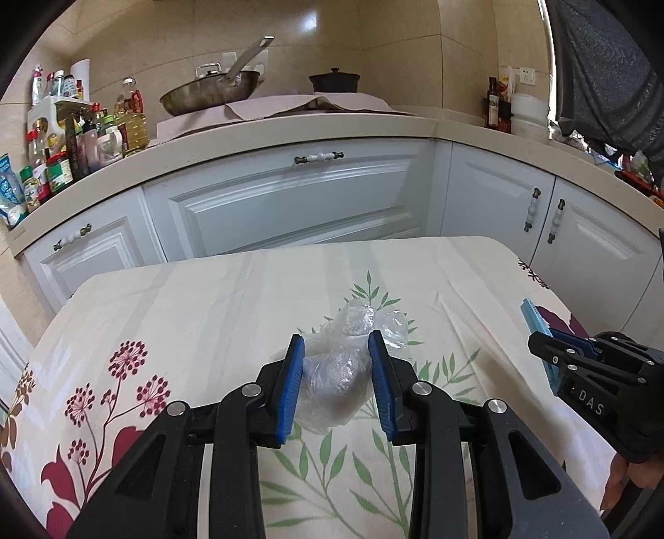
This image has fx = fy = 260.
Operator: Of point (285, 82) and point (176, 255), which lies nearer to the camera?
Robot: point (176, 255)
Operator: What's the distance from my viewpoint to point (490, 360)? In centimeters, please.
Robot: about 18.4 cm
Operator: Find the distance between point (260, 152) and the camera. In centimeters, please.
Robot: about 47.1 cm
Operator: Depth estimate for point (146, 137), please. In centimeters, please.
Robot: about 53.1 cm
Operator: how far apart point (469, 319) and point (146, 137)
In centimeters, please.
Robot: about 91.1 cm
